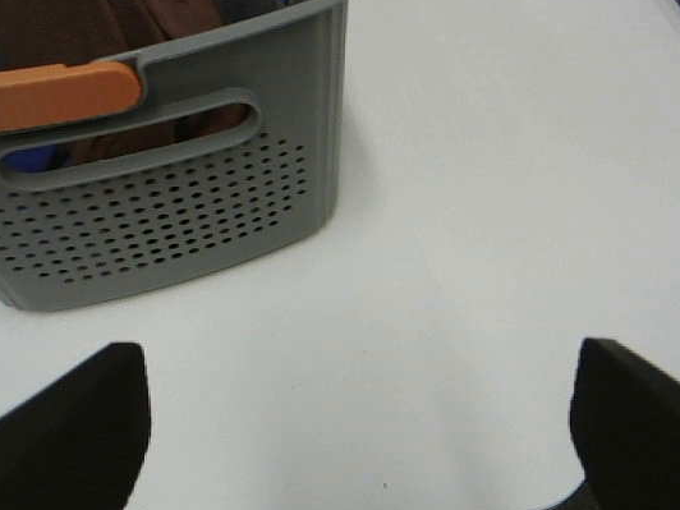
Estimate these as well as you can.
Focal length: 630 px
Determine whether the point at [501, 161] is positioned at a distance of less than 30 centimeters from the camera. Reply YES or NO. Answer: NO
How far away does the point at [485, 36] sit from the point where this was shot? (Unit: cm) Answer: 57.4 centimeters
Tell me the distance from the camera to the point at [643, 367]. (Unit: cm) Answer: 10.5 centimeters
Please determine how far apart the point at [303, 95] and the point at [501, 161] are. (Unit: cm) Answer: 21.7 centimeters
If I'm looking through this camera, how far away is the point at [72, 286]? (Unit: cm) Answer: 38.5 centimeters
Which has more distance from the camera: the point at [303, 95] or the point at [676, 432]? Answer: the point at [303, 95]
